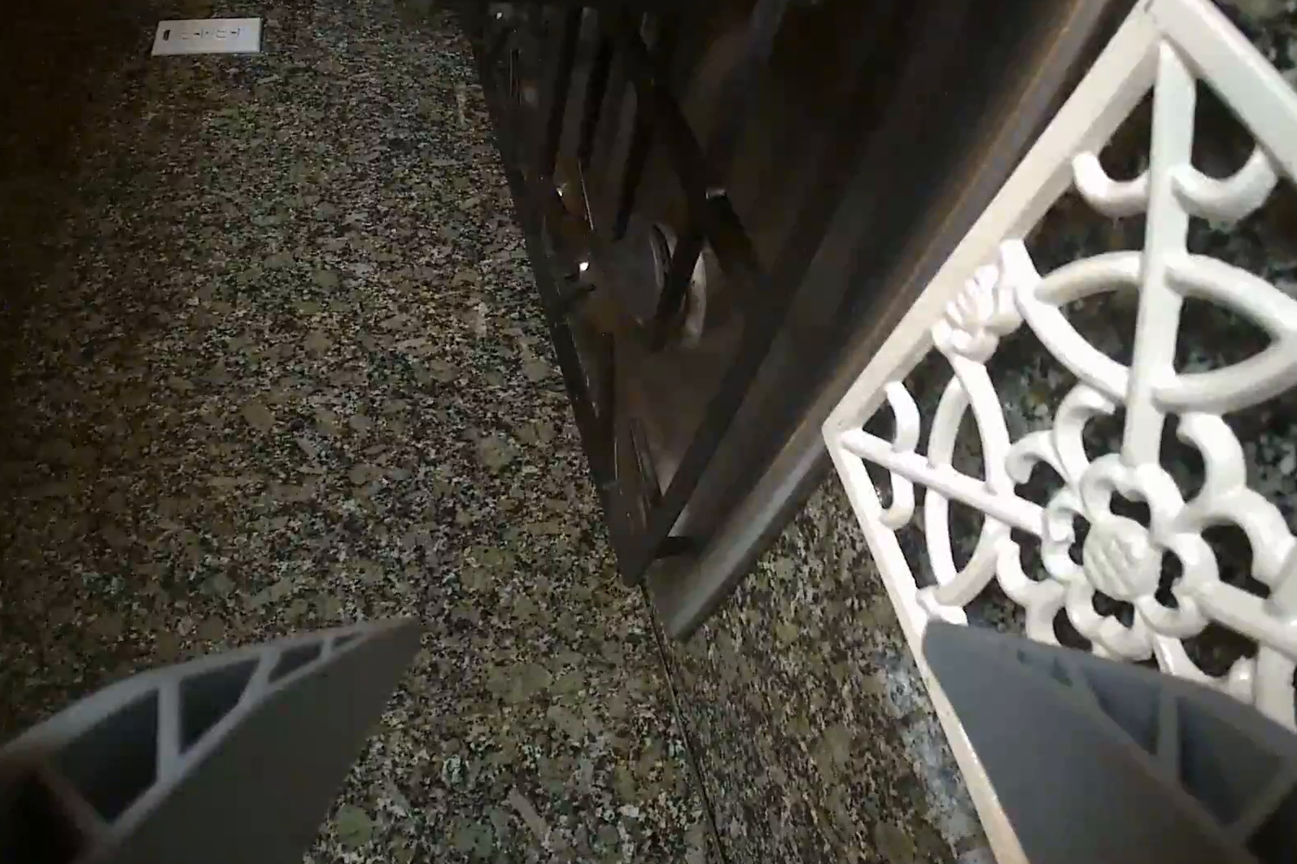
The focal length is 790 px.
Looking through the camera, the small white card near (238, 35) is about 80.5 centimeters away.
